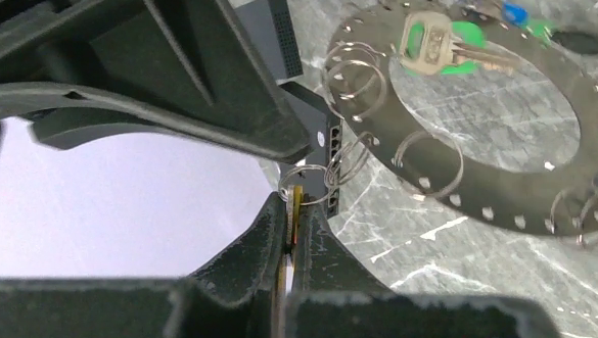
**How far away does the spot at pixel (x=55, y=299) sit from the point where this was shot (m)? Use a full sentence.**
From where the picture was taken, the spot at pixel (x=55, y=299) is about 0.035 meters away.

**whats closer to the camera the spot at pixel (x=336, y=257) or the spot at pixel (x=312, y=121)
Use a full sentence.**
When the spot at pixel (x=336, y=257) and the spot at pixel (x=312, y=121) are compared by distance to the camera, the closer is the spot at pixel (x=336, y=257).

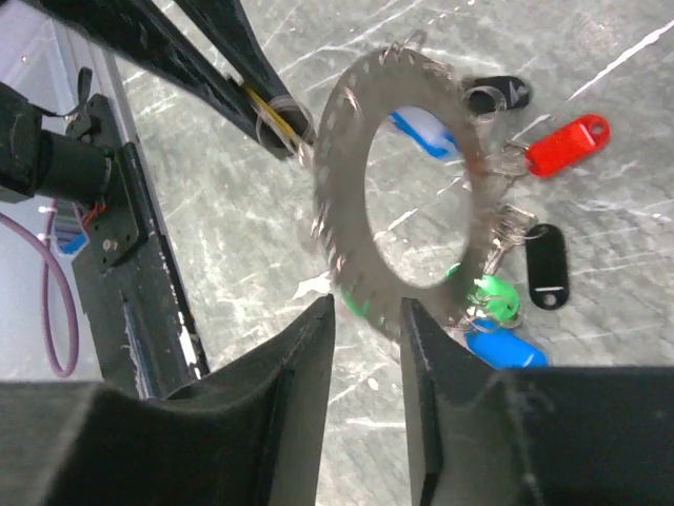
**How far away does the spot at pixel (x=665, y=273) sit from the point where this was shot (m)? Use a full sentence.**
From where the picture was taken, the spot at pixel (x=665, y=273) is about 0.215 meters away.

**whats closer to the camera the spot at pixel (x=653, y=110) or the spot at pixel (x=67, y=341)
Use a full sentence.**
When the spot at pixel (x=653, y=110) and the spot at pixel (x=67, y=341) are compared by distance to the camera, the closer is the spot at pixel (x=653, y=110).

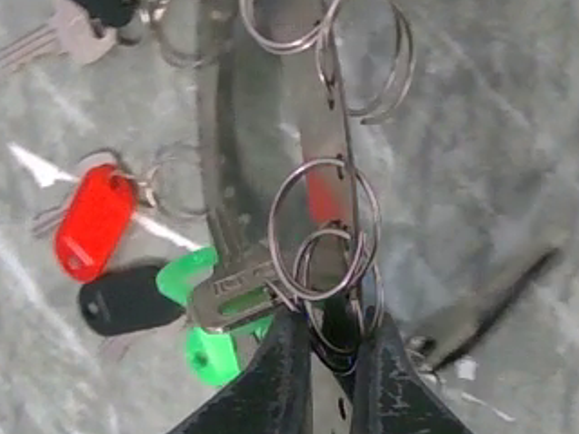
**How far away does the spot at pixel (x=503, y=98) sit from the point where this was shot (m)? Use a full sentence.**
From where the picture was taken, the spot at pixel (x=503, y=98) is about 0.204 meters away.

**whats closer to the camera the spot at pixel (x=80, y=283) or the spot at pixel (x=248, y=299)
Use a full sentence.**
When the spot at pixel (x=80, y=283) and the spot at pixel (x=248, y=299) are compared by distance to the camera, the closer is the spot at pixel (x=248, y=299).

